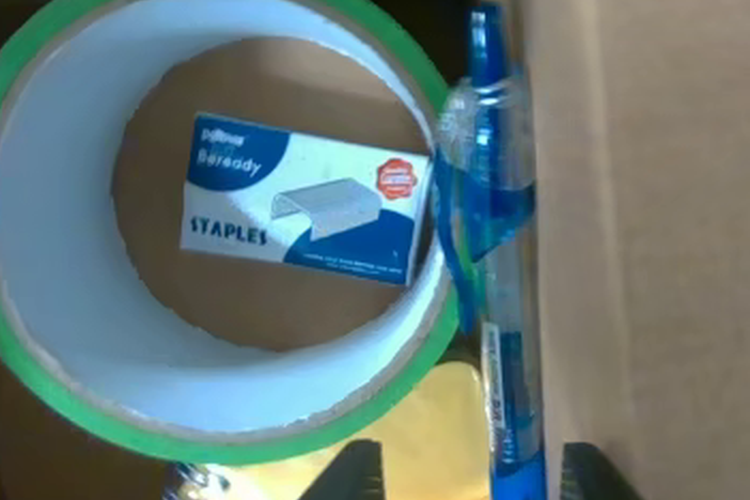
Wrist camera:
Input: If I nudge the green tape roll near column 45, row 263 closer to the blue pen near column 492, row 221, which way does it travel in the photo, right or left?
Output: right
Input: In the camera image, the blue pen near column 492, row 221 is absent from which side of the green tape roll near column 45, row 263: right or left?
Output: left
